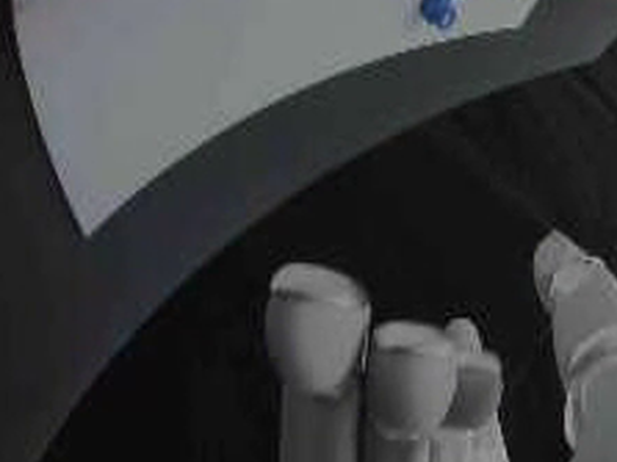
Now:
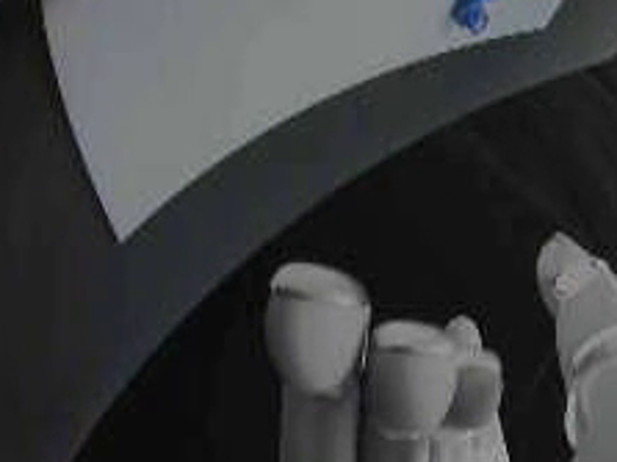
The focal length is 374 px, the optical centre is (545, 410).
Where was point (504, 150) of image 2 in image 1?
[485, 150]
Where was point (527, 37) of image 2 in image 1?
[501, 35]
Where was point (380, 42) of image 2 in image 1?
[344, 39]
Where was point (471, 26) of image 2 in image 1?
[439, 22]
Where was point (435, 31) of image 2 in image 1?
[404, 28]
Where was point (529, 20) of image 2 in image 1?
[503, 18]
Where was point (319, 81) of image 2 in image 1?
[282, 79]
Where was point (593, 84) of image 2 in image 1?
[578, 86]
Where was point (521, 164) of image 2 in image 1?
[502, 164]
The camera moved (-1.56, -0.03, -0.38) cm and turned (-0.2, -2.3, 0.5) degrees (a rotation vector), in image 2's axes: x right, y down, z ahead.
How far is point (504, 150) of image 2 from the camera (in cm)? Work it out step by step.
Match in image 1: (485, 150)
Lens distortion: too large to triangulate
Estimated depth ≈ 72.7 cm
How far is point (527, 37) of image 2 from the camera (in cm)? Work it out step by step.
Match in image 1: (501, 35)
Lens distortion: too large to triangulate
Estimated depth ≈ 31.6 cm
